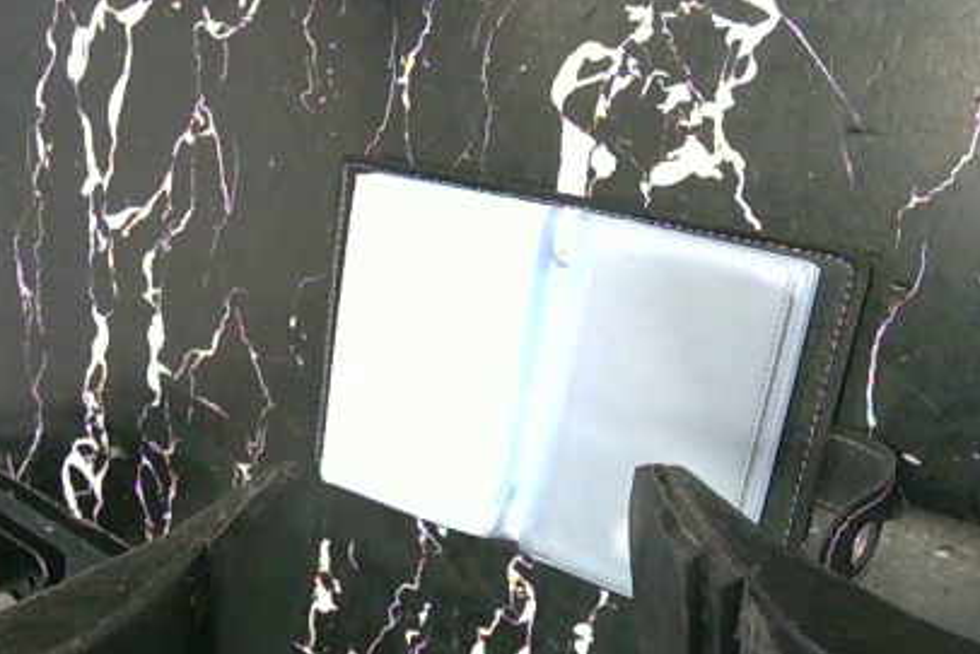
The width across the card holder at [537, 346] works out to 10 centimeters.
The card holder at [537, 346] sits 26 centimeters from the camera.
